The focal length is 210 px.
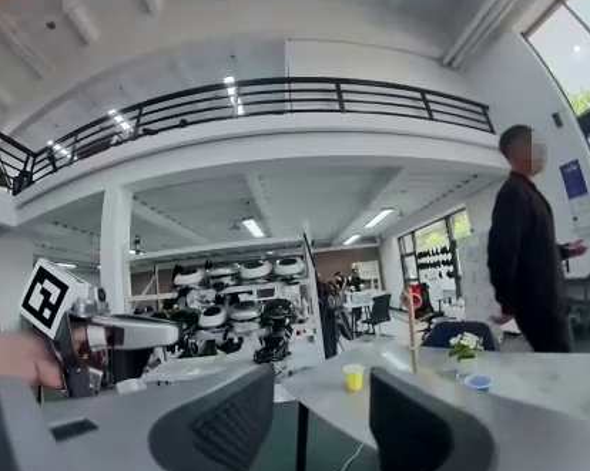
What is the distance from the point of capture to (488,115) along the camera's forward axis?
2600 millimetres

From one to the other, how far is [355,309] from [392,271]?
1.927 metres

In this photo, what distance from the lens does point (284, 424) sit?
56.84 inches

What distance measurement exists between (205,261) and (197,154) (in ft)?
4.212

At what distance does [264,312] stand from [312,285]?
53.6cm

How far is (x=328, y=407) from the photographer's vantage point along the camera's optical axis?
0.537 metres

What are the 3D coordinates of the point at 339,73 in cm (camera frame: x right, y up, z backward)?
(59.3, 242.6, -278.5)

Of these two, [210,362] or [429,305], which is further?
[429,305]

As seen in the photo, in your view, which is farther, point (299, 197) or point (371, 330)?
point (371, 330)

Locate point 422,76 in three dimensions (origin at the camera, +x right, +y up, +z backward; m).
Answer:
(2.049, 2.800, -2.874)

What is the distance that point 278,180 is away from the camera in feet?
10.259

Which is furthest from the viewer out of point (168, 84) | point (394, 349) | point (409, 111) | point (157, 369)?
point (168, 84)

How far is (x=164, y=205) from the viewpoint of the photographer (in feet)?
11.317

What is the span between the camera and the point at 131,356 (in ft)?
0.720

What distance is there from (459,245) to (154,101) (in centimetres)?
532.5

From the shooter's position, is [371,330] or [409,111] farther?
[371,330]

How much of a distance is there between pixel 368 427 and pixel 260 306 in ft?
5.590

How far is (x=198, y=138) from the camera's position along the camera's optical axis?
2070mm

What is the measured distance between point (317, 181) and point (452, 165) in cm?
190.7

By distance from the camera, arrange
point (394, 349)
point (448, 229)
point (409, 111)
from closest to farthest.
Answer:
point (394, 349)
point (409, 111)
point (448, 229)

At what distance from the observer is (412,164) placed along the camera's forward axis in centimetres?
230.1

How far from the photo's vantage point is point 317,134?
217.3cm

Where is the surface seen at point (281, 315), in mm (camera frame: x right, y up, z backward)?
(-134, -726, -1873)
